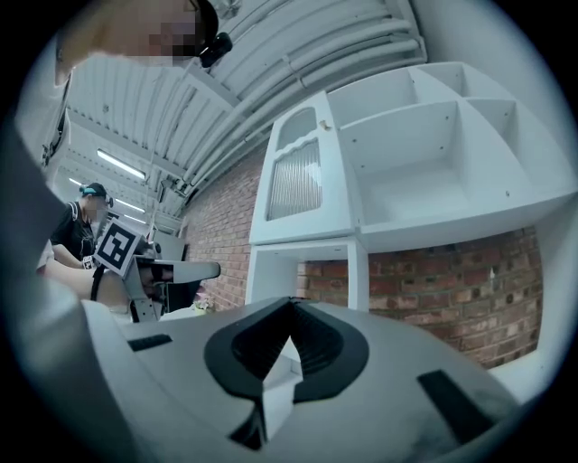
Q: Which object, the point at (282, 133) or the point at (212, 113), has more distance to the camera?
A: Of the point at (282, 133) and the point at (212, 113), the more distant from the viewpoint is the point at (212, 113).
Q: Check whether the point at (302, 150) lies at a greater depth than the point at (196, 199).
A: no
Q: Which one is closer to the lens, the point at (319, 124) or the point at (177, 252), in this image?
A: Comparing the point at (319, 124) and the point at (177, 252), the smaller distance from the camera belongs to the point at (319, 124).
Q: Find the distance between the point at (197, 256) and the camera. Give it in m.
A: From where the picture was taken, the point at (197, 256) is about 1.5 metres away.
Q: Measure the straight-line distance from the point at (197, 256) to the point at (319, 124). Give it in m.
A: A string stretched from the point at (197, 256) to the point at (319, 124) would measure 1.8 metres.
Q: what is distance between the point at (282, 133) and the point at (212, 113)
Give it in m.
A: The actual distance between the point at (282, 133) and the point at (212, 113) is close to 1.6 metres.
